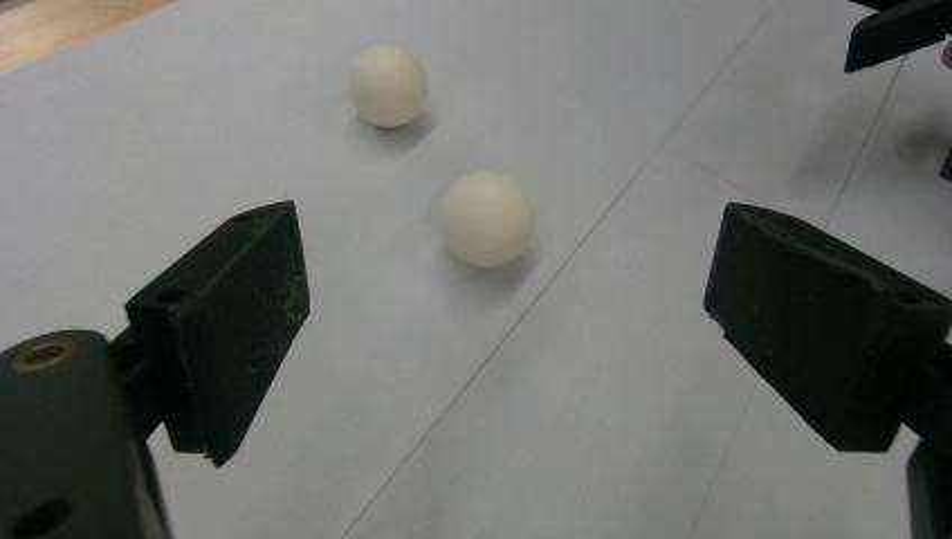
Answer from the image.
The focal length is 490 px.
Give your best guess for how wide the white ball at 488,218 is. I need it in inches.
The estimated width of the white ball at 488,218 is 1.5 inches.

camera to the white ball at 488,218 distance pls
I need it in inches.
The photo places the white ball at 488,218 at a depth of 7.5 inches.

